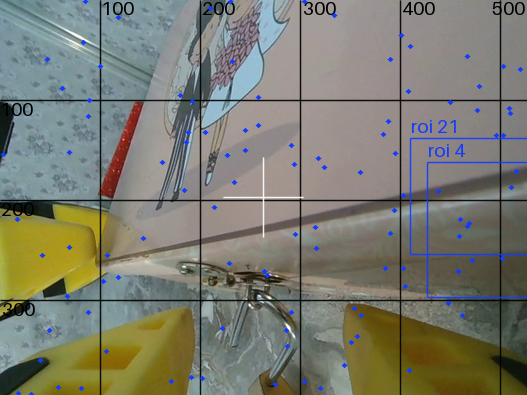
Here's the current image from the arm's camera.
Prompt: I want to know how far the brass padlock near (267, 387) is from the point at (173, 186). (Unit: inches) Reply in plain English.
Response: About 3.8 inches.

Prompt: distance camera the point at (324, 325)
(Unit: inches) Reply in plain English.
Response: It's about 6.0 inches away.

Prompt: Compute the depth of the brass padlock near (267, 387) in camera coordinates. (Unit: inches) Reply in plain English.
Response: 5.7 inches.

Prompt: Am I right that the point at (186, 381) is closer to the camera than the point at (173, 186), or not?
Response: Yes

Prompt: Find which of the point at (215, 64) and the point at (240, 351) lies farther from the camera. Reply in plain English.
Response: The point at (240, 351).

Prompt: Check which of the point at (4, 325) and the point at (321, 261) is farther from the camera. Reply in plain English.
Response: Probably the point at (4, 325).

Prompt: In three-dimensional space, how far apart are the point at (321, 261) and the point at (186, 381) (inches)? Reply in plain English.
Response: The distance is about 2.0 inches.

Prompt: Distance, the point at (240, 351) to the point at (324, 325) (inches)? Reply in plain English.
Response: Straight line: 2.7 inches.

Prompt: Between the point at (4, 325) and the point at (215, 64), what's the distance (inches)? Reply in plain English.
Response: That's roughly 29.1 inches.

